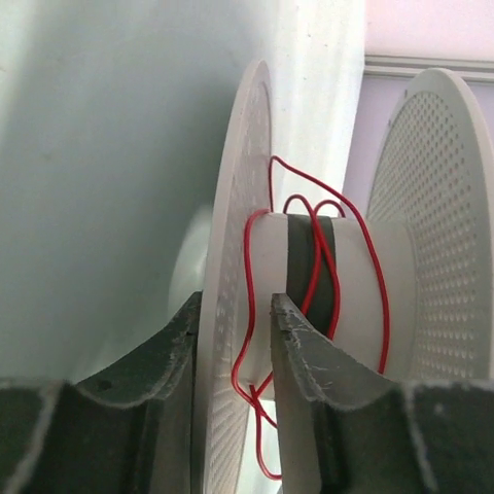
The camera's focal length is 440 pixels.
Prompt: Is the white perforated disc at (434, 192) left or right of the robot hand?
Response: Easy: right.

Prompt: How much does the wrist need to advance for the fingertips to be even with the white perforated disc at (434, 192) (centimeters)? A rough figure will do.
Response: About 4 centimeters along the axis.

